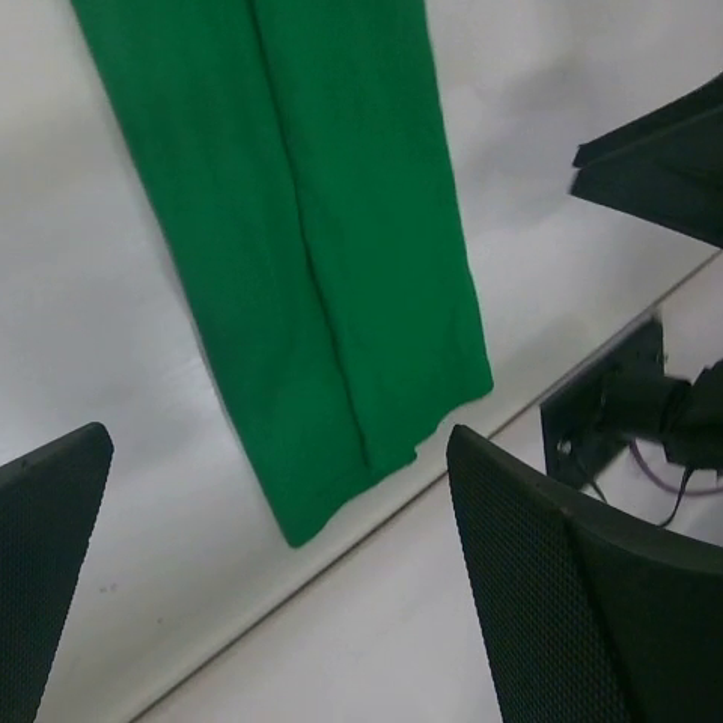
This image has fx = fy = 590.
How far does the hand need to go straight ahead to be even with the green cloth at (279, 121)? In cm, please. Leave out the unit.

20.2

Hey, is the hand aimed at the green cloth to within about 1 cm? Reply YES or NO.

NO

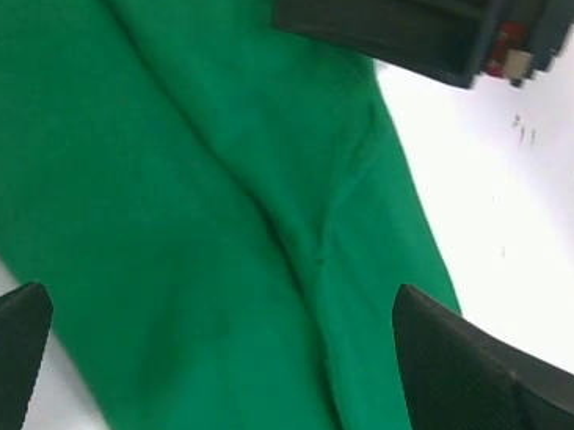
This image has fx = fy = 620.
How far does the hand need to go straight ahead to be even with the green cloth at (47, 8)? In cm, please. Leave out the unit.

10.9

Hey, is the hand aimed at the green cloth to within about 3 cm? Reply YES or NO.

NO

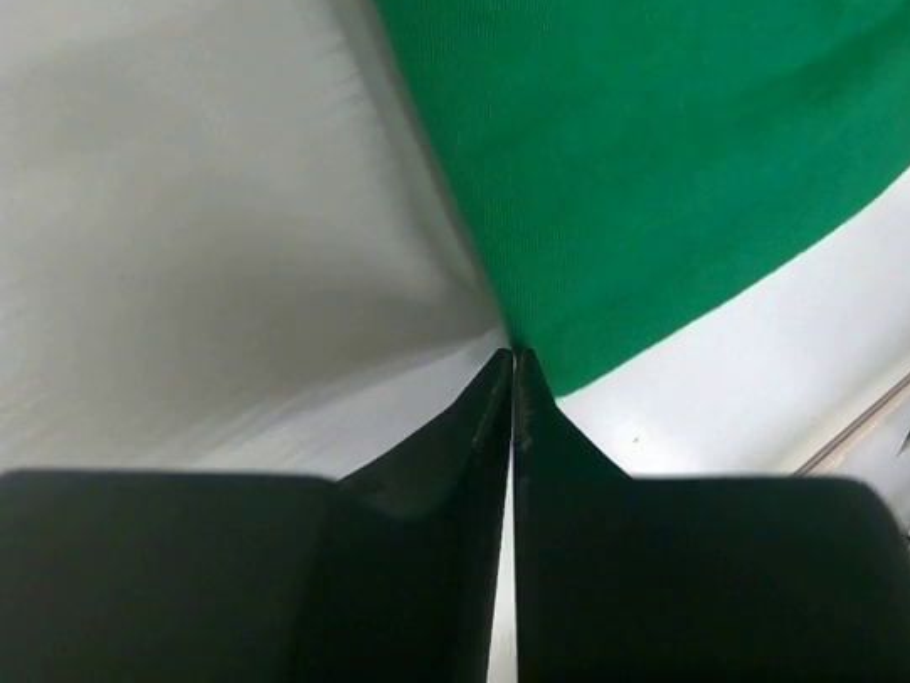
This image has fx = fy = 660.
How far does the hand need to go straight ahead to be even with the green cloth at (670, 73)? In cm, please. Leave out the unit.

4.0

